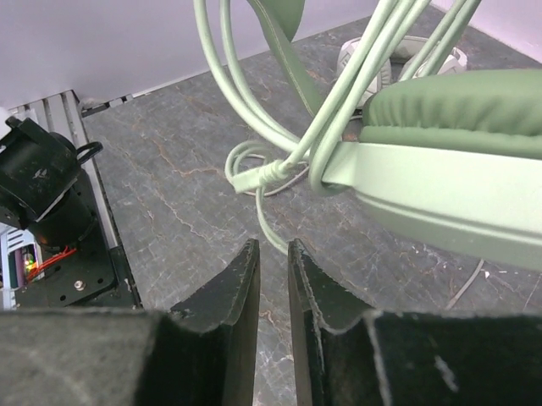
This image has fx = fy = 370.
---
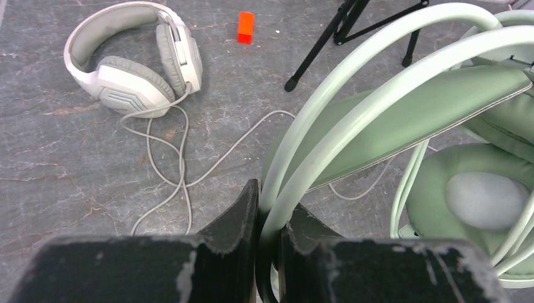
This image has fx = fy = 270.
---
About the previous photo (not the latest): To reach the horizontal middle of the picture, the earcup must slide left.
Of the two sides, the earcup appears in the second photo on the left.
